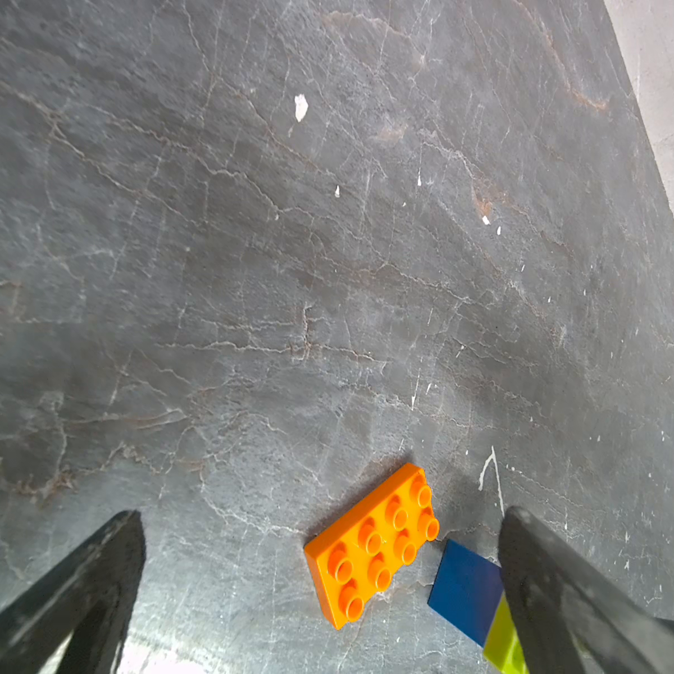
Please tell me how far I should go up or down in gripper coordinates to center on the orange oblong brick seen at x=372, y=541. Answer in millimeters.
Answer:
The gripper should go 58 millimeters down.
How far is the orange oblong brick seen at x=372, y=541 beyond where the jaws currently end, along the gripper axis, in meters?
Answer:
That'd be 0.038 meters.
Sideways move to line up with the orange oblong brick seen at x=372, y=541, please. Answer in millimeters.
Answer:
22 millimeters to the right or so.
